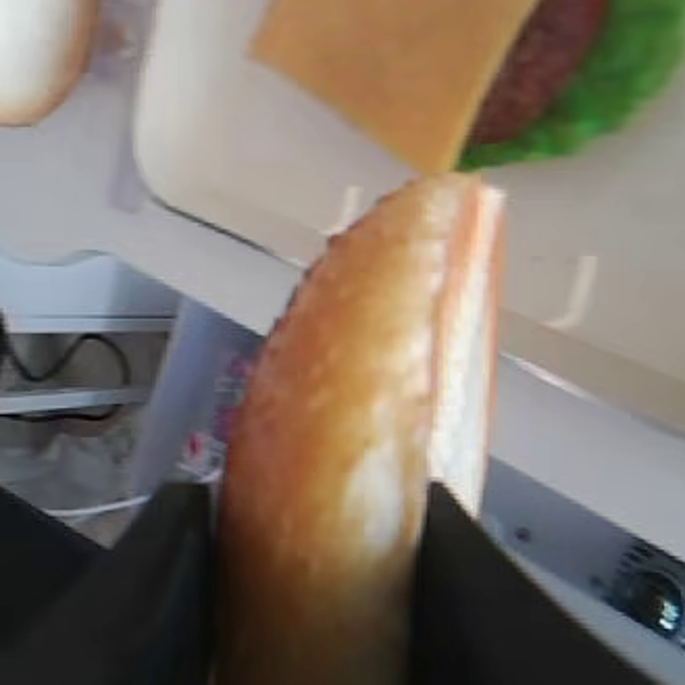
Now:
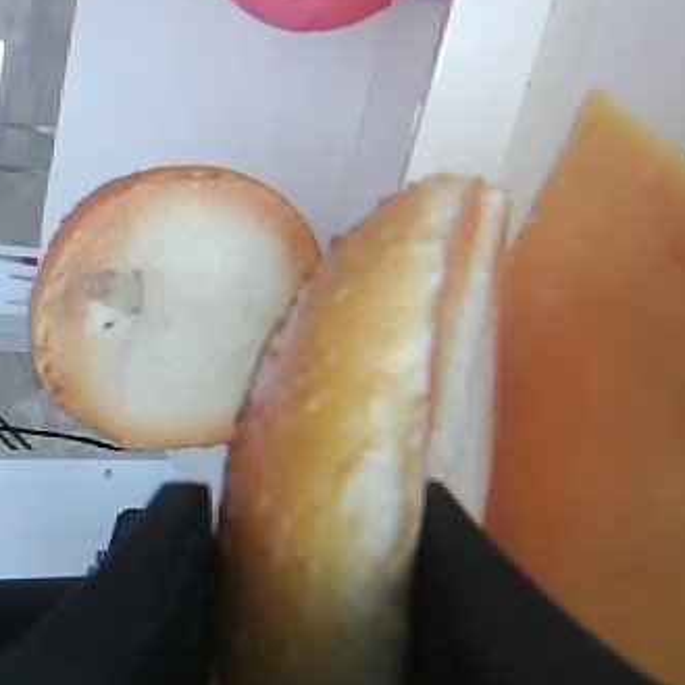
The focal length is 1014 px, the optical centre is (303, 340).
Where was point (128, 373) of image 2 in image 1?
out of view
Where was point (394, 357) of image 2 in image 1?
moved
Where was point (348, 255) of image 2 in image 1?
moved
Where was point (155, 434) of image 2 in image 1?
out of view
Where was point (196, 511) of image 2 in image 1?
on the gripper
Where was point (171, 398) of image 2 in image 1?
out of view
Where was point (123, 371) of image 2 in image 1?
out of view
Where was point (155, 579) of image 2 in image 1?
on the gripper
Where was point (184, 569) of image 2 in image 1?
on the gripper
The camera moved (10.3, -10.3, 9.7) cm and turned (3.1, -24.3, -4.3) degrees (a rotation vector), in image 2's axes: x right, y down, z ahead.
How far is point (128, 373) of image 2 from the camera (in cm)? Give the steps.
Match in image 1: out of view, so can't triangulate
Depth ~ 31.9 cm
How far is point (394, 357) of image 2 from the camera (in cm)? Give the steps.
Match in image 1: it moved, so can't triangulate
Depth ~ 11.1 cm
